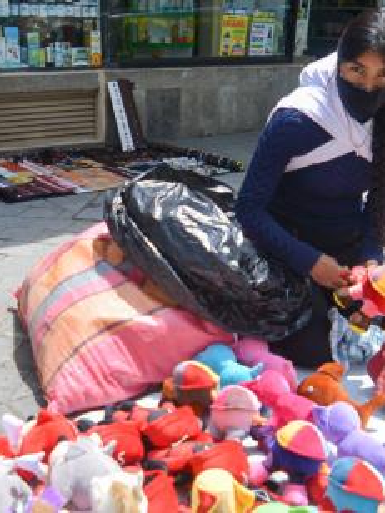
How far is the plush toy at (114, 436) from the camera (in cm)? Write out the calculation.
Opposite edges: (97, 424), (139, 463)
Real span ≈ 15.8 cm
Span in the image = √((139 − 97)² + (463 − 424)²) = 57 px
Focal length ≈ 760 px
Distance = focal length × real span / span in the image = 760 × 15.8 / 57 = 210.7 cm
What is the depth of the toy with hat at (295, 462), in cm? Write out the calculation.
Opposite edges: (292, 420), (291, 505)
Real span ≈ 23.4 cm
Span in the image = √((292 − 291)² + (505 − 420)²) = 85 px
Distance = focal length × real span / span in the image = 760 × 23.4 / 85 = 209.2 cm
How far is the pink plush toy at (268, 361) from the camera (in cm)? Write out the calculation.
Opposite edges: (234, 342), (296, 375)
Real span ≈ 24.2 cm
Span in the image = √((296 − 234)² + (375 − 342)²) = 70 px
Distance = focal length × real span / span in the image = 760 × 24.2 / 70 = 262.7 cm
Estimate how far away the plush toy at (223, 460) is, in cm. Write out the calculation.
Opposite edges: (190, 465), (249, 465)
Real span ≈ 16.0 cm
Span in the image = 249 − 190 = 59 px
Distance = focal length × real span / span in the image = 760 × 16.0 / 59 = 206.1 cm
